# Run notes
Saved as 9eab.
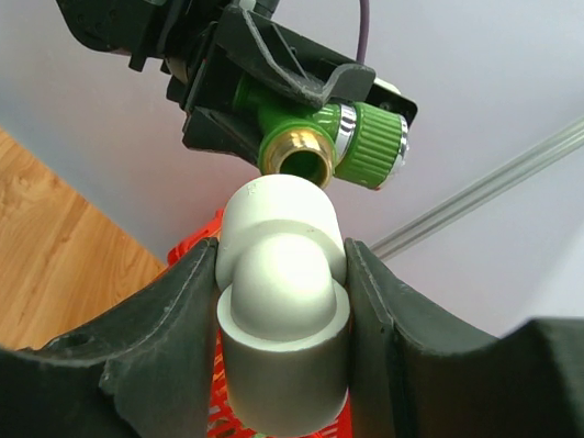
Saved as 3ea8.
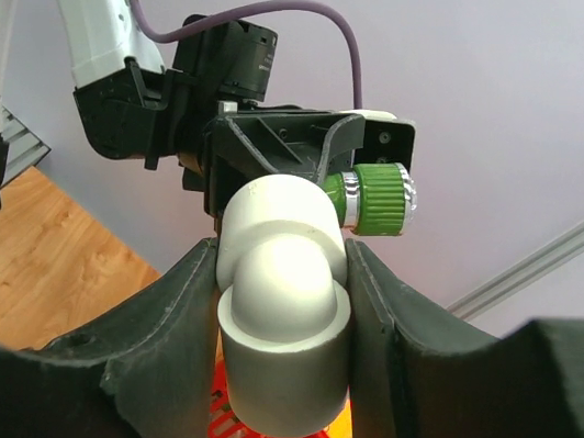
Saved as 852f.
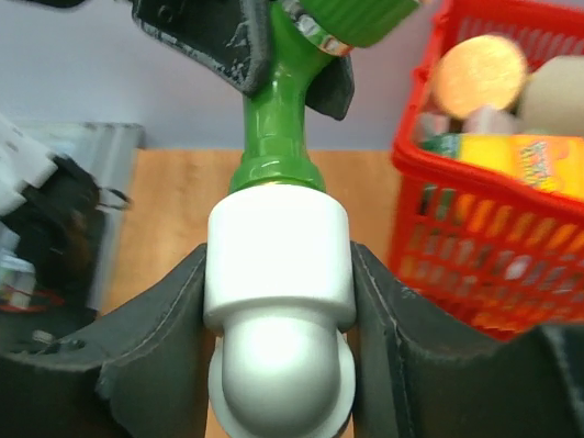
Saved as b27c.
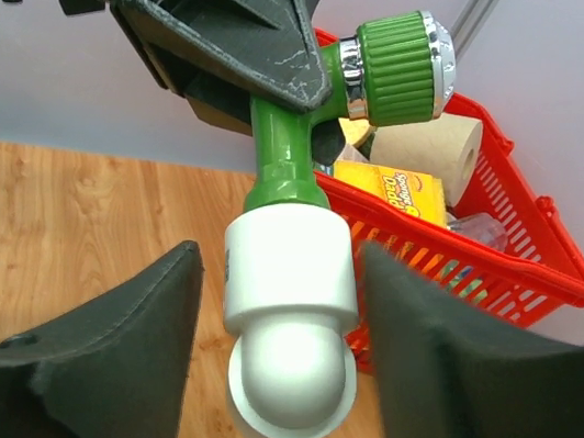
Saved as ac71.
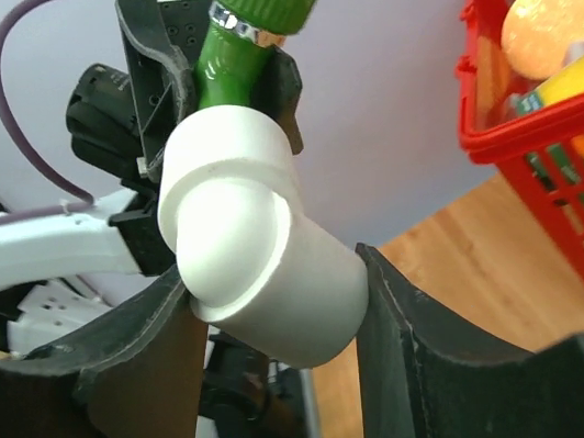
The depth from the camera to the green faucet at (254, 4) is 0.152 m.
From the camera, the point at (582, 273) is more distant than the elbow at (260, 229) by 0.296 m.
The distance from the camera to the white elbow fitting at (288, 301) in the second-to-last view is 0.116 m.
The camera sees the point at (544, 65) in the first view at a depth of 0.780 m.
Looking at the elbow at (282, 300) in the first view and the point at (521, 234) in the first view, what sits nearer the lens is the elbow at (282, 300) in the first view.
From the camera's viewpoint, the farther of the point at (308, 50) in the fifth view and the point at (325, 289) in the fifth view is the point at (308, 50) in the fifth view.
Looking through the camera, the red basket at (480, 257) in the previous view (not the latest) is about 0.394 m away.
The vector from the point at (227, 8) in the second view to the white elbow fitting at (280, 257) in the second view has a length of 0.650 m.
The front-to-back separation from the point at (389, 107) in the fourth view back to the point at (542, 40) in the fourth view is 0.534 m.
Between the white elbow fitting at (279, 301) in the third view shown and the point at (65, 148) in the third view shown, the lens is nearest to the white elbow fitting at (279, 301) in the third view shown.
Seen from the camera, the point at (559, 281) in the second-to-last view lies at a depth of 0.411 m.
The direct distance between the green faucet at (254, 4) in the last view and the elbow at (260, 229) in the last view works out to 0.085 m.
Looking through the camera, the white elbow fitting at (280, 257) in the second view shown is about 0.114 m away.
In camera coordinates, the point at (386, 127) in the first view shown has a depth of 0.212 m.
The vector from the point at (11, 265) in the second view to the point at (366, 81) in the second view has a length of 0.559 m.
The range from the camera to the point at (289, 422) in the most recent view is 0.523 m.
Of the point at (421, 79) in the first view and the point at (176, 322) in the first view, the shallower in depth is the point at (176, 322) in the first view.
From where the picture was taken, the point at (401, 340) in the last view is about 0.079 m away.
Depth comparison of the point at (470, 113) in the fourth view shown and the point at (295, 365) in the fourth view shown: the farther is the point at (470, 113) in the fourth view shown.
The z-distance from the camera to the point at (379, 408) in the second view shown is 0.091 m.
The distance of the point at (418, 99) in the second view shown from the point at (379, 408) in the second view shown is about 0.712 m.
